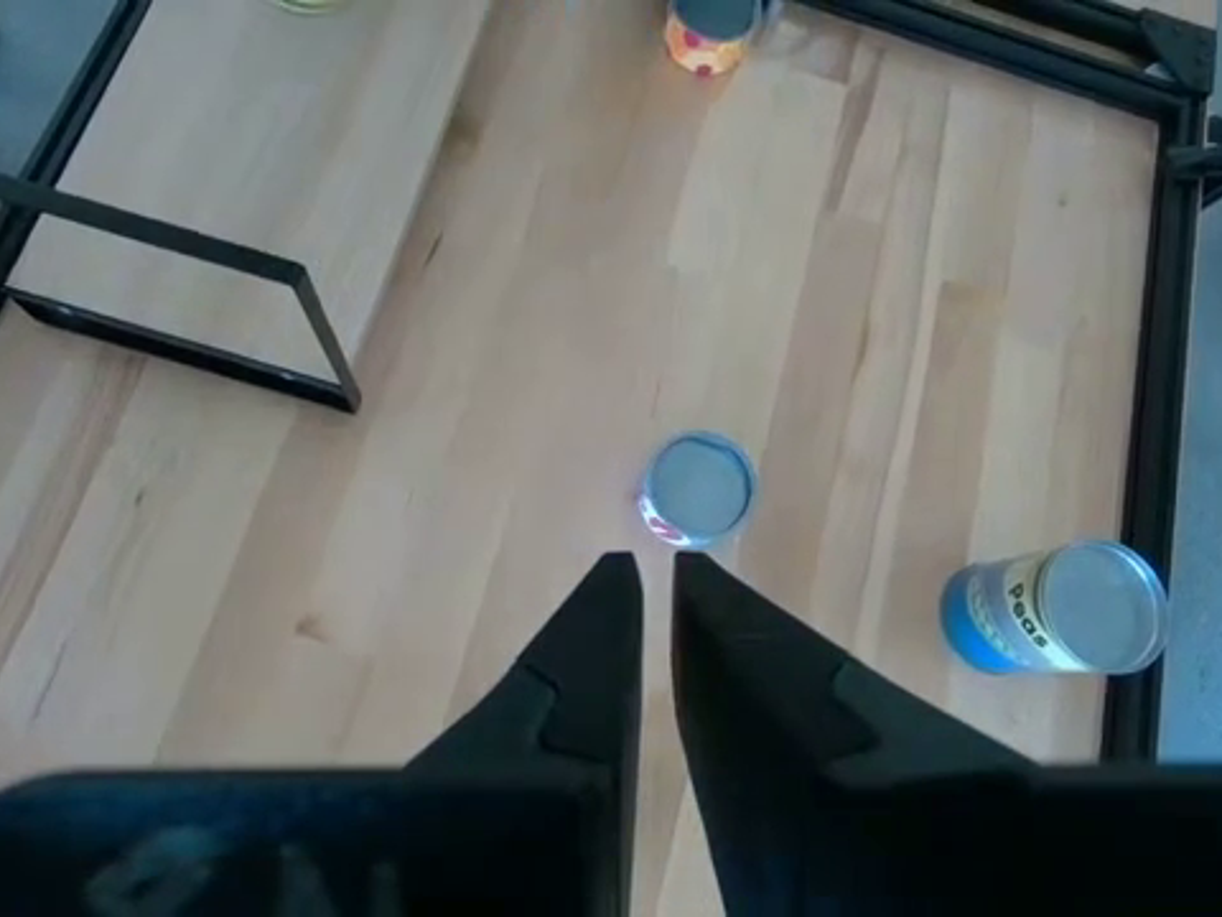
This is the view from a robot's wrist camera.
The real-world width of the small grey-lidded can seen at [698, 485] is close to 6.4 centimetres.
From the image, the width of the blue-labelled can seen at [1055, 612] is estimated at 6.5 centimetres.
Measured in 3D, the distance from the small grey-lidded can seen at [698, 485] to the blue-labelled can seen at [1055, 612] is 19.5 centimetres.
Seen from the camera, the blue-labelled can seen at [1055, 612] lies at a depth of 41.8 centimetres.
